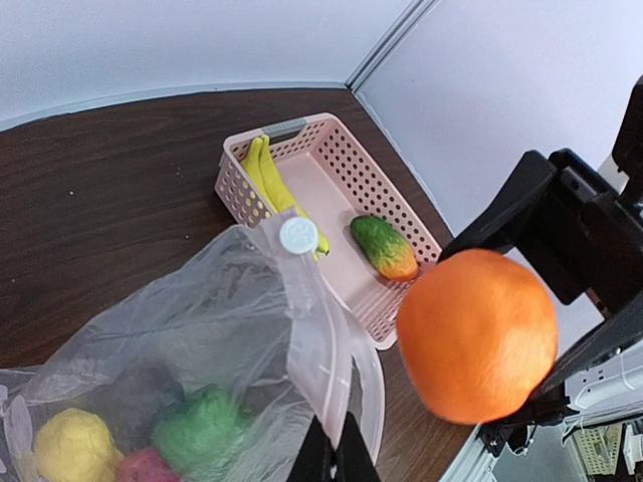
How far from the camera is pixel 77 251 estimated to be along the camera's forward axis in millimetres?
291

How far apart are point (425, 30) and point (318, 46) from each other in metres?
0.241

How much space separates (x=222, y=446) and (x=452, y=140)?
0.679 m

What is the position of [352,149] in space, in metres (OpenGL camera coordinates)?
(0.033, 0.153, -0.492)

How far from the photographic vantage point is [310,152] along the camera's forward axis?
536 millimetres

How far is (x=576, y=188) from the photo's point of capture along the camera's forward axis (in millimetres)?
144

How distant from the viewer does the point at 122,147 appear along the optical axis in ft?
1.208

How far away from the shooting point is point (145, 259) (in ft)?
1.089

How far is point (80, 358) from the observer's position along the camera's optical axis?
0.807ft

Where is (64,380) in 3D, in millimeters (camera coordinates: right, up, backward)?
(-241, -117, -227)

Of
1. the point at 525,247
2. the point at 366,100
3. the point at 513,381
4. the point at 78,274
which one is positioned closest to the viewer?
the point at 513,381

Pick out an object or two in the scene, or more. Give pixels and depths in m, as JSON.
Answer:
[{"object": "white slider", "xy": [297, 236], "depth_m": 0.139}]

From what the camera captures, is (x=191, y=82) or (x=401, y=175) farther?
(x=401, y=175)

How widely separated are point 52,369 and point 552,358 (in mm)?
370

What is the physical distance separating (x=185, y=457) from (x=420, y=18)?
0.824m

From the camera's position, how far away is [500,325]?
4.06 inches

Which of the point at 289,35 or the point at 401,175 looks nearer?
the point at 289,35

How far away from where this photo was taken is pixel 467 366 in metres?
0.105
